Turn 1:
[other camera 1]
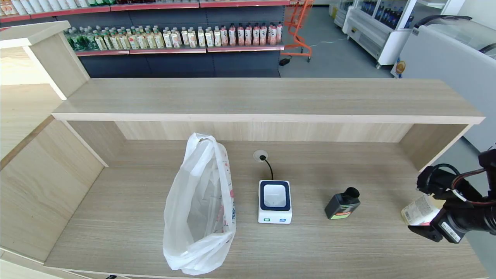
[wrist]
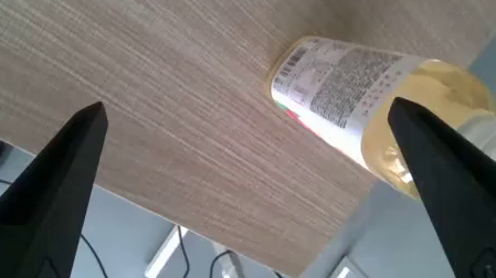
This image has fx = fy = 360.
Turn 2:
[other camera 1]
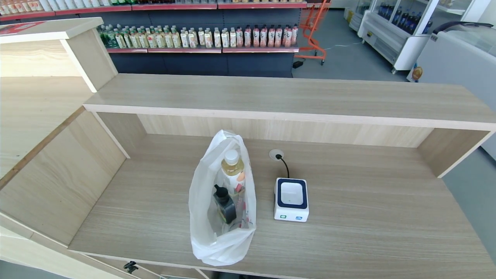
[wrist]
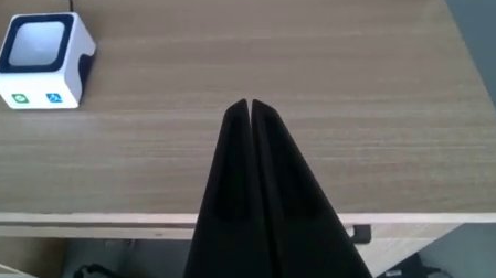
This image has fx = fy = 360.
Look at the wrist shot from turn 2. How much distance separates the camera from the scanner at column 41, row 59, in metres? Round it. 0.42 m
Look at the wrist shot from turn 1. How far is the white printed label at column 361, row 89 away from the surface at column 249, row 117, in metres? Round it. 0.11 m
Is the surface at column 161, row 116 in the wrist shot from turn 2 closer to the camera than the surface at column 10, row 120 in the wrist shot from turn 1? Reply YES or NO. NO
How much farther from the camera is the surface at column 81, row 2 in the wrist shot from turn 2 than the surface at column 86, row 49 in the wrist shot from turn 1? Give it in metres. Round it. 0.33 m
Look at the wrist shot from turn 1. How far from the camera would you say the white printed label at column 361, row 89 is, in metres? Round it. 0.19 m
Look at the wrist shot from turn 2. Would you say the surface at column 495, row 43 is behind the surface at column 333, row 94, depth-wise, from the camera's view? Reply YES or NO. YES
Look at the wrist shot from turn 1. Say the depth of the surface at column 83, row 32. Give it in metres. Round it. 0.22 m
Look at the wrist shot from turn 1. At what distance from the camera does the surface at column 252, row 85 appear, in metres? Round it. 0.28 m
